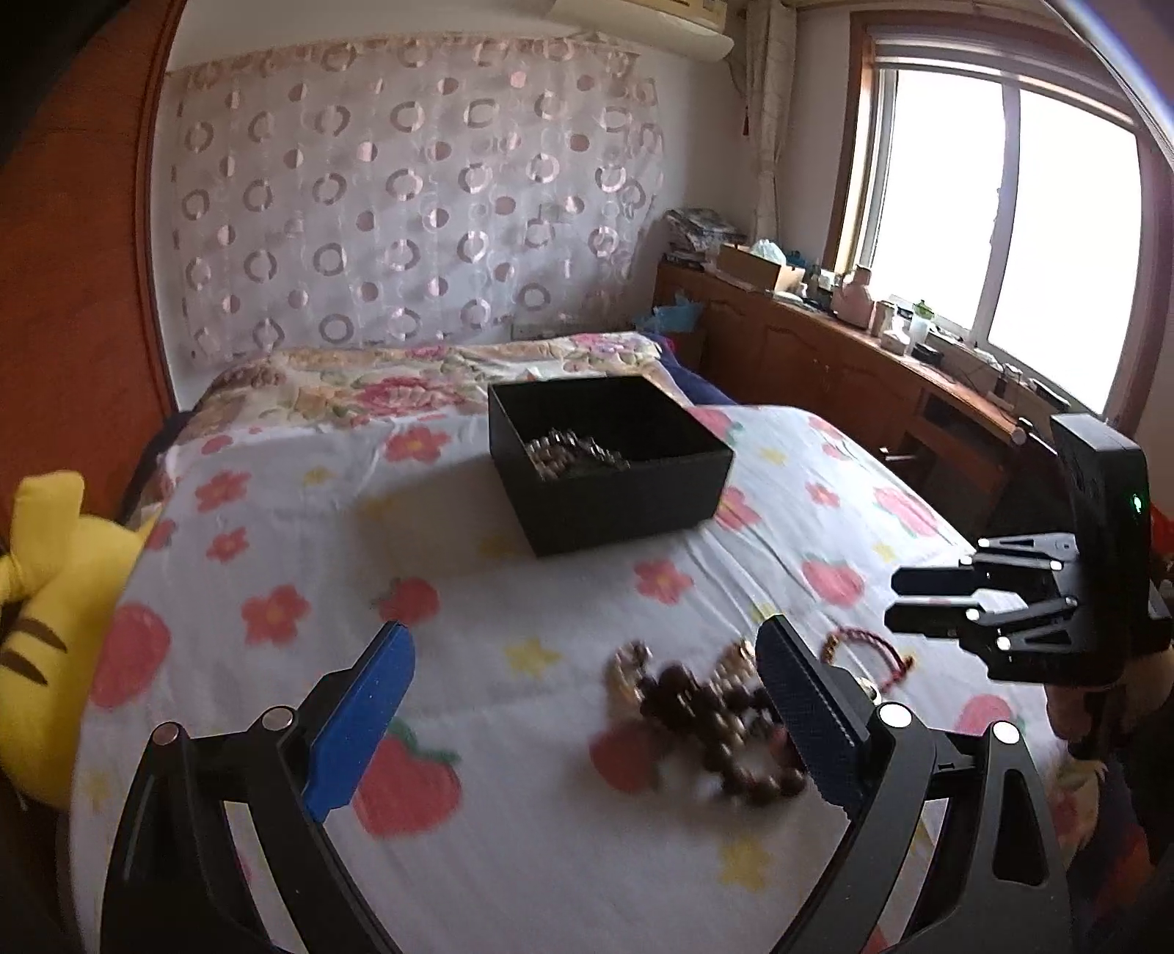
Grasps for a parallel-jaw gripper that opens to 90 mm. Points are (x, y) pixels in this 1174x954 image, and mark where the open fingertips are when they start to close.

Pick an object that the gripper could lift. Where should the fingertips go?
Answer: [[465, 457], [541, 451]]

